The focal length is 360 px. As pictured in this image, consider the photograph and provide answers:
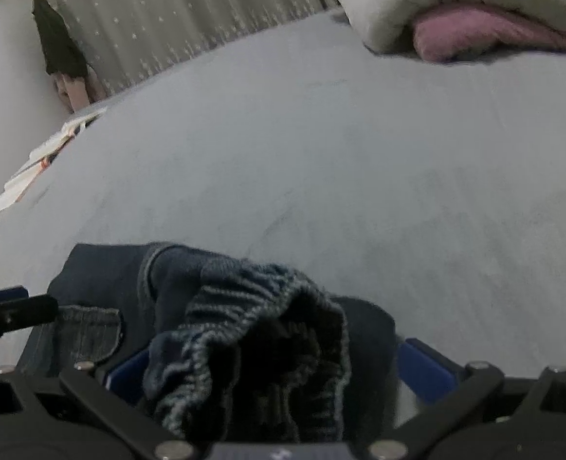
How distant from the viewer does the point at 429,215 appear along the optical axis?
0.775 feet

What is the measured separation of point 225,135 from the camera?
49.7 cm

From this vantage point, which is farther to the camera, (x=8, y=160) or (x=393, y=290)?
(x=8, y=160)

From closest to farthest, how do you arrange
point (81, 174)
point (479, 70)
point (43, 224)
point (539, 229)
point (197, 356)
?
point (197, 356), point (539, 229), point (479, 70), point (43, 224), point (81, 174)

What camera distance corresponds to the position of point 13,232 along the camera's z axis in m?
0.63

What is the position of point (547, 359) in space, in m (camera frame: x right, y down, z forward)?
(0.128, 0.060, 0.132)

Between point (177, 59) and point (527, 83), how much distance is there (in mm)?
2414

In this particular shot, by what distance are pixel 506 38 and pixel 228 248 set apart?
48.2cm

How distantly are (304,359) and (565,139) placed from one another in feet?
0.98

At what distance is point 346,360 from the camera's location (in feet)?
0.38

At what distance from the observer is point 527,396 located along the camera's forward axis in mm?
64

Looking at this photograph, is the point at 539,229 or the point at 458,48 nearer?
the point at 539,229

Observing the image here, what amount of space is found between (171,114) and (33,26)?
236.2 cm

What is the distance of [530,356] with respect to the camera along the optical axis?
13.8 centimetres

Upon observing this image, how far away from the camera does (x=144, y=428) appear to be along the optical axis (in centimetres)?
5.9

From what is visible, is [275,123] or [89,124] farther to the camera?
[89,124]

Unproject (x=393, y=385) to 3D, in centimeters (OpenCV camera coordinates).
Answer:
(4.8, 6.6, 14.0)

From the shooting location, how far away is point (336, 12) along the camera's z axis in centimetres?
117.0

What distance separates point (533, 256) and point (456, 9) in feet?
1.39

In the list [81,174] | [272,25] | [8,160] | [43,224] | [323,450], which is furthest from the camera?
[272,25]

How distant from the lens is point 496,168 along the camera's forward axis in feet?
0.81

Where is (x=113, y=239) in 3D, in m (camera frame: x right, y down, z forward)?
(-0.195, 0.008, 0.385)

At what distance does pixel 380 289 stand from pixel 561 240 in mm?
123
